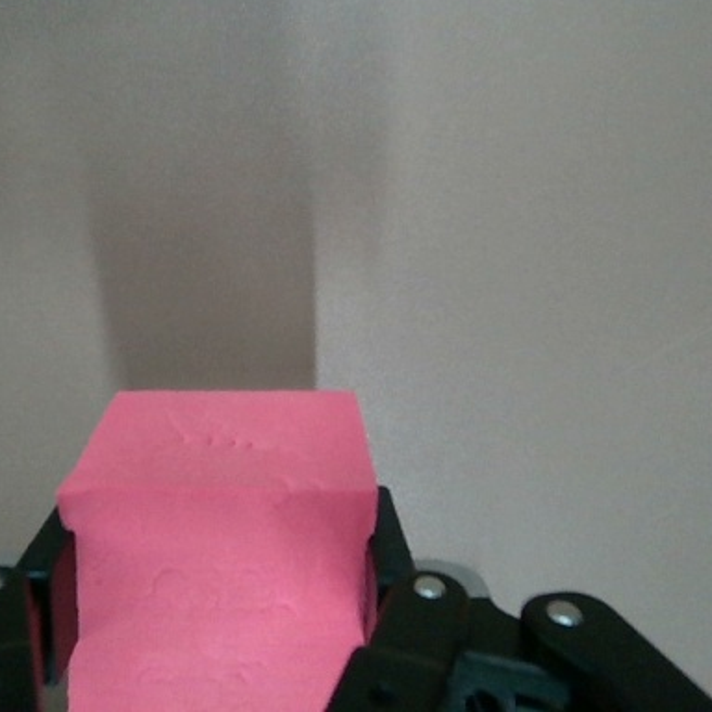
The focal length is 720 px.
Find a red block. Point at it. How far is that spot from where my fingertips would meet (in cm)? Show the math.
Where the fingertips would meet: at (227, 546), depth ≈ 16.4 cm
Red block: at (217, 555), depth ≈ 13.4 cm
Forward = object depth − fingertip depth = 13.4 − 16.4 = -3.0 cm
Right of the fingertips ≈ 0.0 cm
Down from the fingertips ≈ -1.0 cm
Distance = √(forward² + right² + down²) = √((-3.0)² + 0.0² + (-1.0)²) = 3.2 cm
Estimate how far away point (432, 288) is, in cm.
23.8
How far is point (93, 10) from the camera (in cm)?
22.3
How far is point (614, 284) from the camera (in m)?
0.239
